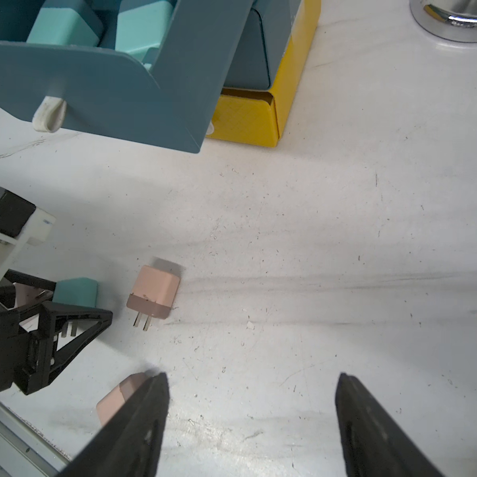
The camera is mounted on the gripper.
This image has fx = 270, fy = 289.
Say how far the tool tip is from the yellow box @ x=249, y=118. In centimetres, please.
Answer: Approximately 27.1cm.
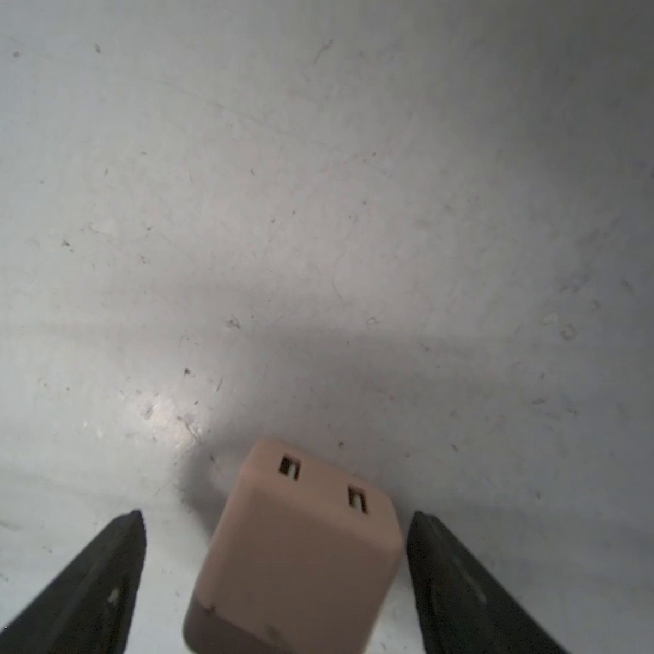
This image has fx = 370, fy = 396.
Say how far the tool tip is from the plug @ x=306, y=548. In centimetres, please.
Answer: Approximately 1.7cm.
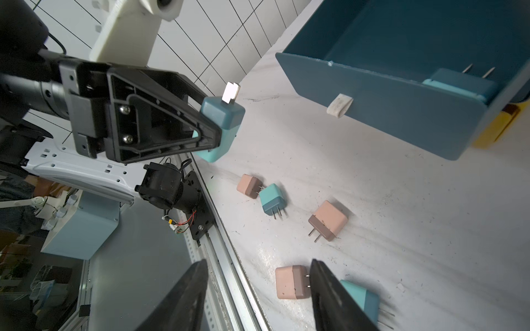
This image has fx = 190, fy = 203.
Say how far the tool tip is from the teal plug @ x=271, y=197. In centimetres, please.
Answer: Approximately 27.3cm.
